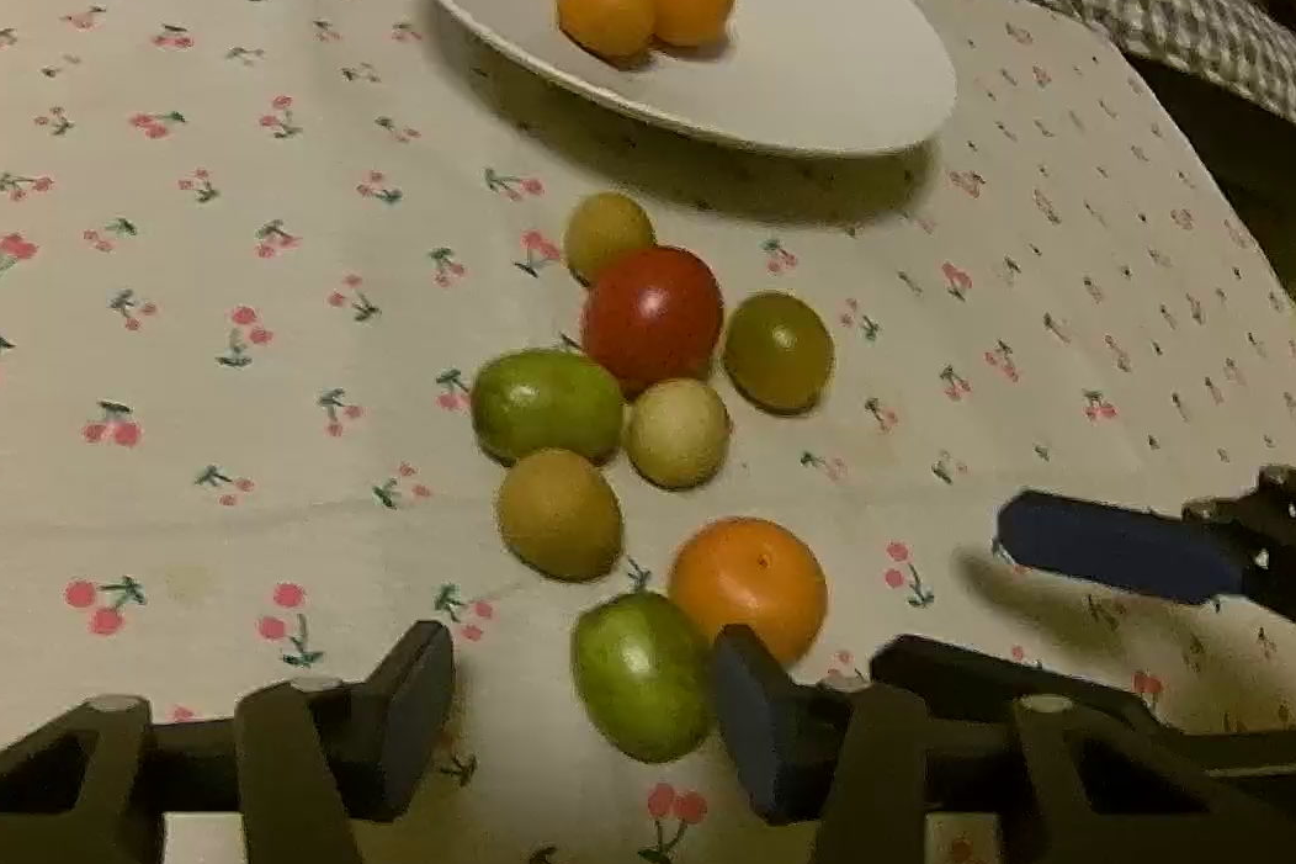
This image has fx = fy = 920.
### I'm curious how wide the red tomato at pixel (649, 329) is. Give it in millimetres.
38 millimetres.

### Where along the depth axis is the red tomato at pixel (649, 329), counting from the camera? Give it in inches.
8.9 inches.

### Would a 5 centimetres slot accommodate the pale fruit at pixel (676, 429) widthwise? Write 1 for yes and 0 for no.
1

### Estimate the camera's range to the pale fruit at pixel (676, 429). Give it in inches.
8.6 inches.

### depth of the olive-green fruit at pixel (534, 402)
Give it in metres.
0.207 metres.

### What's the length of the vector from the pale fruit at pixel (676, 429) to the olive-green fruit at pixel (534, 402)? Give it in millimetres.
36 millimetres.

